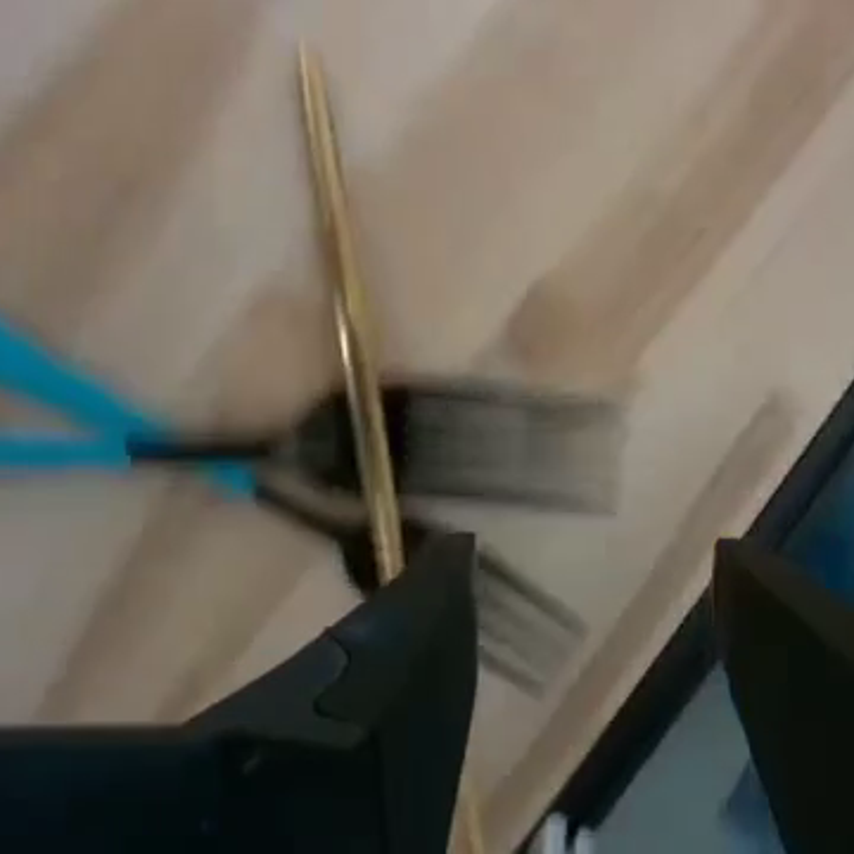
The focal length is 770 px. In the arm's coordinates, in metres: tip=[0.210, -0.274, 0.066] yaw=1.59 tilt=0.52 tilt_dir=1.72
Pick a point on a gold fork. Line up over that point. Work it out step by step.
Gold fork: at (359, 371)
Going straight down, the gripper lands at: (422, 447)
Error right in the picture ≈ -0.014 m
Error up in the picture ≈ 0.018 m
Picture right, in the arm's axes = (cos(yaw), sin(yaw)) = (cos(1.59), sin(1.59)) = (-0.019, 1.000)
Picture up, in the arm's axes = (-sin(yaw), cos(yaw)) = (-1.000, -0.019)
Move = error right × picture right + error up × picture up = -0.014 × (-0.019, 1.000) + 0.018 × (-1.000, -0.019) = (-0.018, -0.014) m
New position = tip + move = (0.210, -0.274) + (-0.018, -0.014) = (0.192, -0.288) m
Distance to move = √((-0.018)² + (-0.014)²) = 0.023 m
Already lined up (within 0.02 m)? 0.023 ≥ 0.02, so no
